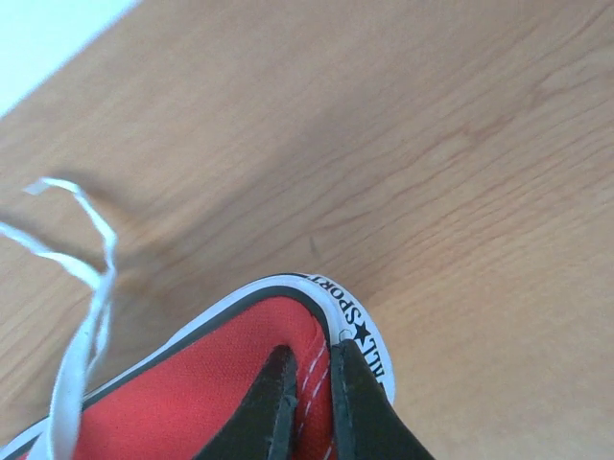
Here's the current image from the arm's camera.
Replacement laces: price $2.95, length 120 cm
distance camera pixel (25, 192)
25.6 cm
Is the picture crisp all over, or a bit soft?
A bit soft and blurry
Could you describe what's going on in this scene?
A red item with a white and black rim, which looks like a canvas shoe, lies on a brown wood-grain surface. Dark gripper fingers reach in from the bottom edge and meet it, and a pale lace-like strip curls up on the left.
Which of pixel (547, 64) and the shoe seen at (221, 383) is at the front, depth-wise?
The shoe seen at (221, 383)
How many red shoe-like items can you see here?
There is one red shoe-like item.
How far away from the viewer does pixel (445, 97) sit?
17.4 cm
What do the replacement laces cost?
$2.95
